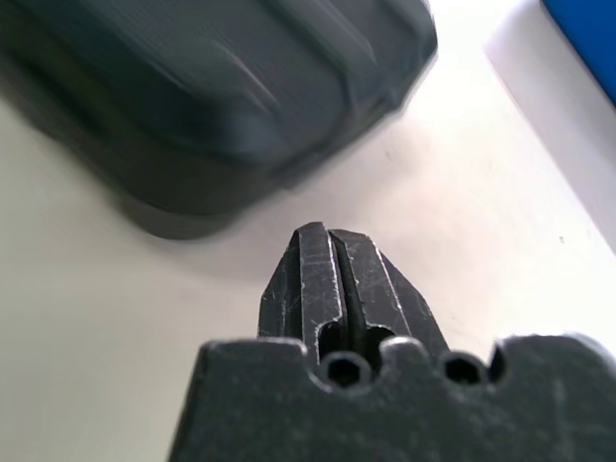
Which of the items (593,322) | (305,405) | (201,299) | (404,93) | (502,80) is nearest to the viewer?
(305,405)

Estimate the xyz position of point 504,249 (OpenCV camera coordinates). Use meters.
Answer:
(0.101, 0.010, 0.202)

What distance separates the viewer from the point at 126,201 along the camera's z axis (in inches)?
5.20

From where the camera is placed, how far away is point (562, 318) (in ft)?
0.65

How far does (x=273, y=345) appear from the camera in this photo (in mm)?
63

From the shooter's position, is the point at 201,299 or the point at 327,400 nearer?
the point at 327,400

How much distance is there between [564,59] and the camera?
1.056ft

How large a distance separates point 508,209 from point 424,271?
78 millimetres

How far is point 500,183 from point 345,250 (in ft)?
0.56

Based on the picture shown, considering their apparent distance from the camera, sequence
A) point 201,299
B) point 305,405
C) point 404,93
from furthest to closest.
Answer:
1. point 404,93
2. point 201,299
3. point 305,405

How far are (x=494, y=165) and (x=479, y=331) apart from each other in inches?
4.03

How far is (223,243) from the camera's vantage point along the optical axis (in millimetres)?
139

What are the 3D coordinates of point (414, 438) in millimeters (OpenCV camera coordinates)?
(13, 26, 49)

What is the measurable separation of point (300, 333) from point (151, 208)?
0.303 feet

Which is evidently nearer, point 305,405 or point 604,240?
point 305,405

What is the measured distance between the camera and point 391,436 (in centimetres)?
4.9

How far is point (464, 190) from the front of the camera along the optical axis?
20.7 centimetres

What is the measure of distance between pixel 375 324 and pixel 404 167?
0.14 metres

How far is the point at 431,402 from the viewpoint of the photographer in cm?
5.4

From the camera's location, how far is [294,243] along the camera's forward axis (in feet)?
0.30

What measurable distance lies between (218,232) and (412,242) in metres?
0.09

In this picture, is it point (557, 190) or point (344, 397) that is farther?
point (557, 190)

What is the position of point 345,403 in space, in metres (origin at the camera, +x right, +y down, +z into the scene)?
(0.005, 0.024, 0.054)
